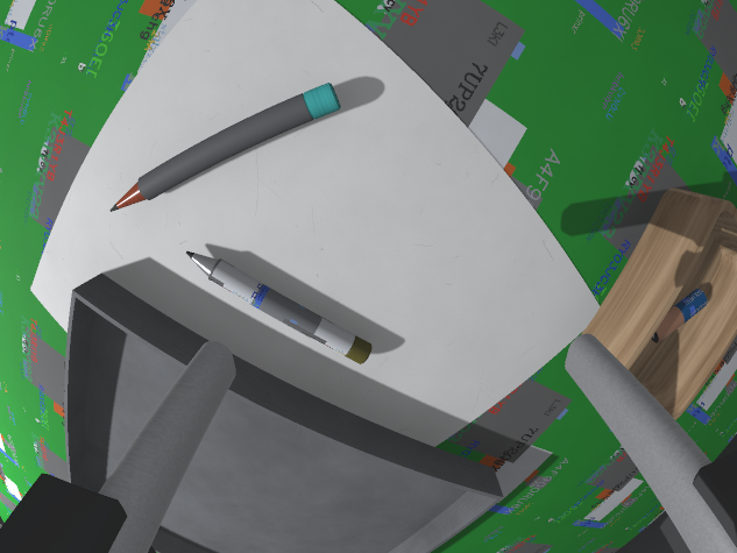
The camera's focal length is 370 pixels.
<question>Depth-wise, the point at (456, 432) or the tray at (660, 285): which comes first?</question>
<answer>the tray at (660, 285)</answer>
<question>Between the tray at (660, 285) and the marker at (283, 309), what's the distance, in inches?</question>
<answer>about 7.8 inches</answer>
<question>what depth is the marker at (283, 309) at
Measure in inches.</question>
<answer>about 7.0 inches</answer>
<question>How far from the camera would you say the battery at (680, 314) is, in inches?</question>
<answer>about 7.0 inches</answer>
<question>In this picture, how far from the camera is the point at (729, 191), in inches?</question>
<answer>about 6.5 inches</answer>
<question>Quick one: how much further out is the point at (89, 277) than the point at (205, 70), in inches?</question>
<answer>about 1.4 inches</answer>
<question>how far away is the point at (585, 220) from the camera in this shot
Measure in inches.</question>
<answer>about 6.9 inches</answer>
